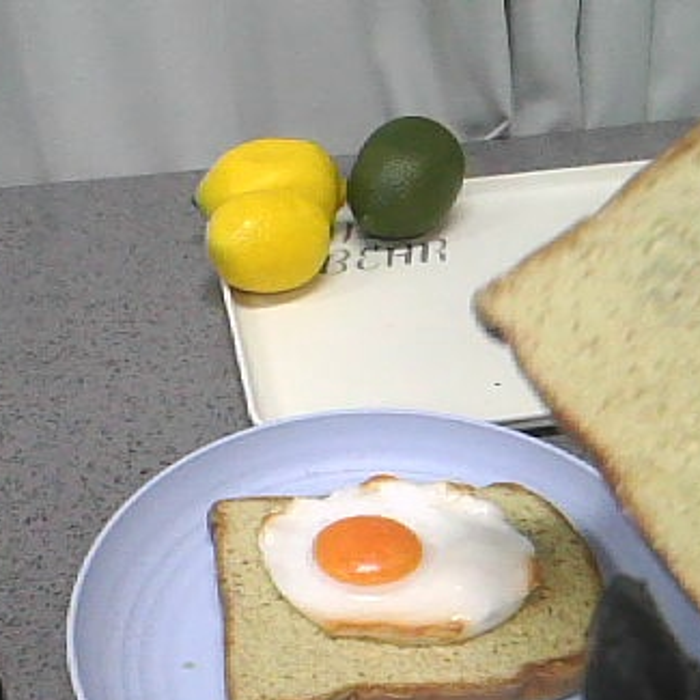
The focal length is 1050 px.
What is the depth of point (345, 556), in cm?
38.6
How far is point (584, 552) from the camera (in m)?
0.401
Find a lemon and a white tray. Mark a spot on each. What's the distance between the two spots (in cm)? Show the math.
Lemon: at (266, 235), depth ≈ 57.4 cm
White tray: at (382, 332), depth ≈ 57.6 cm
Gap across the image ≈ 8.2 cm
Depth gap = 57.6 − 57.4 = 0.2 cm
Straight-line distance = √(gap across the image² + depth gap²) = √(8.2² + 0.2²) = 8.2 cm
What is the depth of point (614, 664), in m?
0.104
